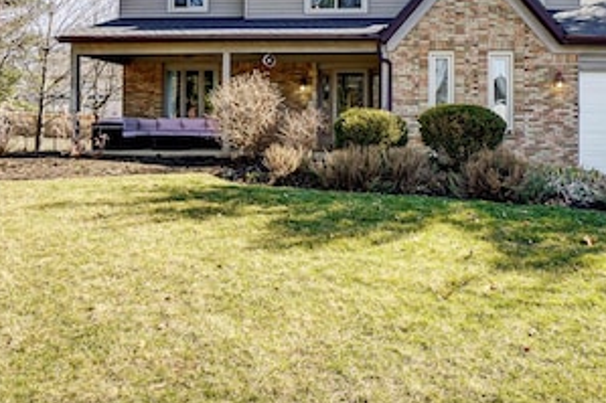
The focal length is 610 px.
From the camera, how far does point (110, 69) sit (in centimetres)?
3082

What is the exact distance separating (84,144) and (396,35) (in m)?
9.08

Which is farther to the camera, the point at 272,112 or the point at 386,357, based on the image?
the point at 272,112

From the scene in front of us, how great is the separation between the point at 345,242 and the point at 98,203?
13.1ft

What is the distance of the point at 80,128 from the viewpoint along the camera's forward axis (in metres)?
16.5

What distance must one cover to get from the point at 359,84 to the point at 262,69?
307 centimetres

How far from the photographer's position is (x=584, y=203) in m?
8.97

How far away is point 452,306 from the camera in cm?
549

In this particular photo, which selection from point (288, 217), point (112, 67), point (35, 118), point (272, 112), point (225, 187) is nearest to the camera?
point (288, 217)

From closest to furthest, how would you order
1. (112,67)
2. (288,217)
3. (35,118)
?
(288,217)
(35,118)
(112,67)

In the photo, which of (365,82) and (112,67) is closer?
(365,82)

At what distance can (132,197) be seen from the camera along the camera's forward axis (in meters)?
9.70

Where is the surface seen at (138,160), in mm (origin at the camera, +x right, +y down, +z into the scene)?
(-3590, -987, 14380)

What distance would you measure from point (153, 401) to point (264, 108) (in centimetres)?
869

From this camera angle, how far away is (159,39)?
16.5 metres

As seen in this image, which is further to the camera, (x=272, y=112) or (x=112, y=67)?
(x=112, y=67)

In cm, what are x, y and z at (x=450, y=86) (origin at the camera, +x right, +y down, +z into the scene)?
(348, -272, 1368)

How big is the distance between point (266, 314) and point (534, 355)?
222 cm

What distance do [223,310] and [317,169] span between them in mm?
5494

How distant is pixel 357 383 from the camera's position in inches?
170

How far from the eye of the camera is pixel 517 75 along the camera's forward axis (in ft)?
44.3

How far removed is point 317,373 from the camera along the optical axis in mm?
4478

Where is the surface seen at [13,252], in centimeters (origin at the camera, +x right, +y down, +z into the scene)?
(-302, 49, 717)
